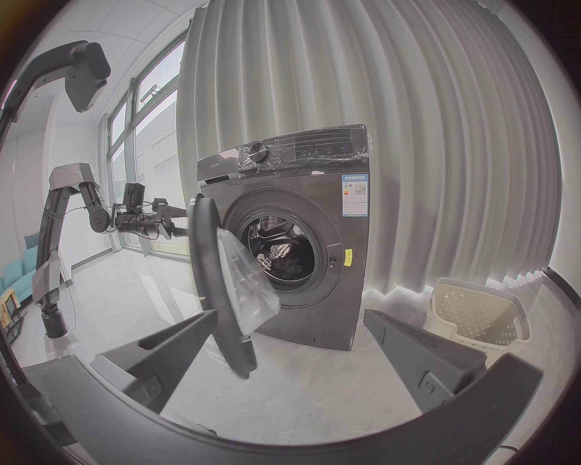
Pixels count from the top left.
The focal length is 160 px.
- Does the spot at (335, 243) or the spot at (161, 291) sit farther from the camera?
- The spot at (161, 291)
- From this vantage point, how far off is the grey washing machine located at (303, 182)?
- ~41.1 cm
- Can you see whether the spot at (337, 344) or the spot at (336, 153) is farther from the camera?
- The spot at (337, 344)
- Of the spot at (290, 179) and the spot at (169, 156), which has the smaller depth?
- The spot at (290, 179)
- I'd like the distance from the camera to the spot at (270, 200).
- ~46.7 cm
- How far would I have to move to get from the grey washing machine located at (303, 182) to the spot at (335, 243) in a straight line?
- ~19.3 cm
